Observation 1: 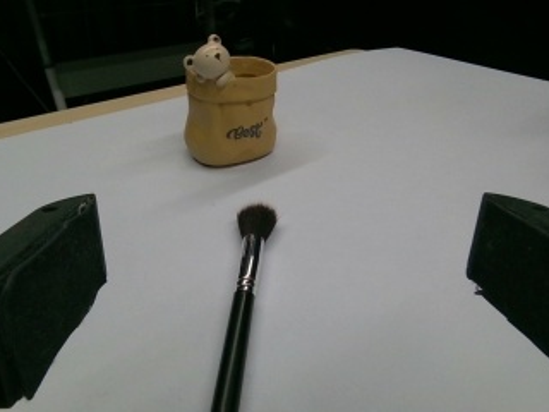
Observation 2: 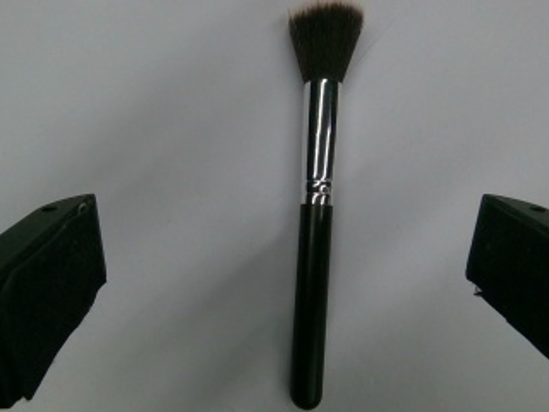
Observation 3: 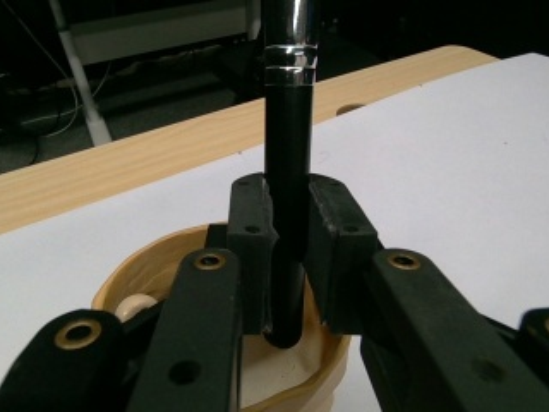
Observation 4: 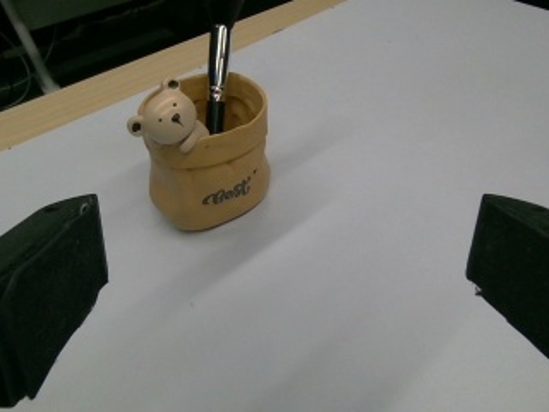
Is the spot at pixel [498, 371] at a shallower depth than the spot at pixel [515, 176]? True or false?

True

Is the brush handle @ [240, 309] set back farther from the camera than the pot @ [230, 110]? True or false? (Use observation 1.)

False

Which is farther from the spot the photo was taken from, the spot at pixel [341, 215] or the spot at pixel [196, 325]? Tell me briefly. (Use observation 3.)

The spot at pixel [341, 215].

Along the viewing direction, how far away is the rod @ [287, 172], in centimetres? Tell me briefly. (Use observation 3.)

Close to 9.3 cm.

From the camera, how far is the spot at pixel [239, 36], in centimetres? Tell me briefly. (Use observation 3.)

Looks like 163.2 cm.

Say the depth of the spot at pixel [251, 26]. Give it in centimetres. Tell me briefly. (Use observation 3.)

Depth: 154.9 cm.

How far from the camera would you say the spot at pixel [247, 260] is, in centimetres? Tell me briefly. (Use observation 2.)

About 14.1 cm.

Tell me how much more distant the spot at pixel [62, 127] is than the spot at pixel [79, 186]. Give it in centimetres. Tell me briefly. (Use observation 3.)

Looks like 120.9 cm.

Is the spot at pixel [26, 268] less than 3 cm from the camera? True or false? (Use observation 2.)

False

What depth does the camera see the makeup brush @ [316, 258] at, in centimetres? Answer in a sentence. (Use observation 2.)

It's 13.6 cm away.

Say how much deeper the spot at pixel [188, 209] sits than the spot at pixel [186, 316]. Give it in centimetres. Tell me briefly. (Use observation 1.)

Around 7.6 cm deeper.

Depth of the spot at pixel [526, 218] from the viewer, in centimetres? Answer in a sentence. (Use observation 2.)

It's roughly 7.9 cm from the lens.

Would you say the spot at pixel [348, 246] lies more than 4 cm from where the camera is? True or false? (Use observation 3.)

True

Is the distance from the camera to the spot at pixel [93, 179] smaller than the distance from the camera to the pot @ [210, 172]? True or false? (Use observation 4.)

False

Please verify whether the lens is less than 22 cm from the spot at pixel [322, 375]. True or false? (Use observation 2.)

True

